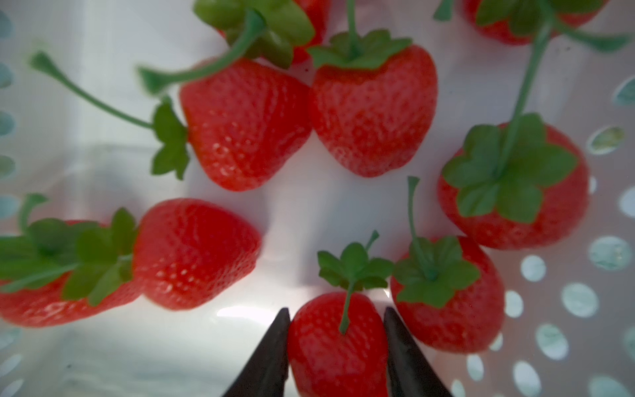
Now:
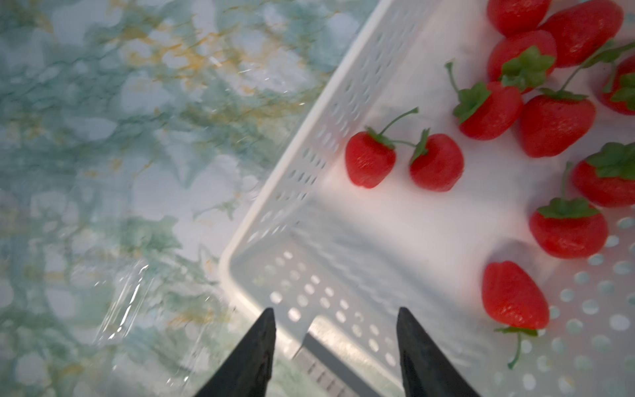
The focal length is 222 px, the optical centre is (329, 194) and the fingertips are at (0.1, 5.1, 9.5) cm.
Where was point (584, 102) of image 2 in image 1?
[405, 59]
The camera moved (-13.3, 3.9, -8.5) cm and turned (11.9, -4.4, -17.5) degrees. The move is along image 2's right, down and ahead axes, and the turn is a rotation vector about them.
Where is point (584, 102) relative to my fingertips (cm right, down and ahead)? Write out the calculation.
Same point in image 1: (405, 59)
Lens distortion: small
Corrected for the turn = (405, 59) rotated by (-11.9, 4.4, 17.5) degrees = (446, 141)
Parallax in x = 446 − 584 = -138 px
Pixels from centre = 446 − 329 = 117 px
Depth = (focal length × move right − pixels from centre × move ahead) ÷ parallax = (222 × (-13.3) − 117 × (-8.5)) ÷ (-138) = (-2952.6 − (-994.5)) ÷ (-138) = -1958.1 ÷ (-138) = 14.2 cm
Right of the camera ≈ 16.4 cm
Down from the camera ≈ -5.5 cm
From the fingertips = (right, down, depth) − fingertips = (16.4, -5.5, 14.2) − (0.1, 5.1, 9.5) = (16.3, -10.6, 4.7) cm
If I closed now, would that point be between the fingertips? no
